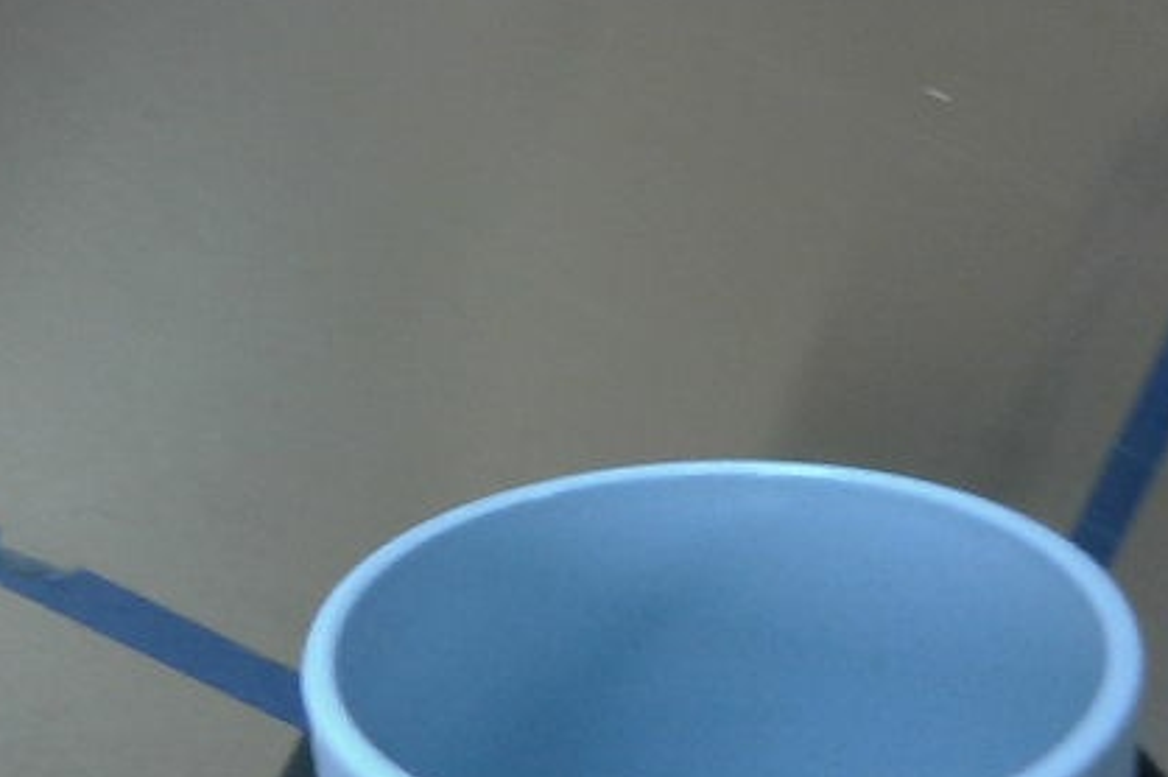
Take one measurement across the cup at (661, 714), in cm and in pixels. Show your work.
True size ~ 9.2 cm
Opposite edges: (305, 714), (1135, 714)
Size in the image = 1135 - 305 = 830 px
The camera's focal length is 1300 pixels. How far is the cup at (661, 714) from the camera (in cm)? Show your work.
Depth = focal length * true size / size in the image = 1300 * 9.2 / 830 = 14.4 cm
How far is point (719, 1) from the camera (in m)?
0.244
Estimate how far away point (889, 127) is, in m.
0.246
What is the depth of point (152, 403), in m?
0.244
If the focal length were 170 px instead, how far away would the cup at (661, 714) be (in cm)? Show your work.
Depth = focal length * true size / size in the image = 170 * 9.2 / 830 = 1.9 cm
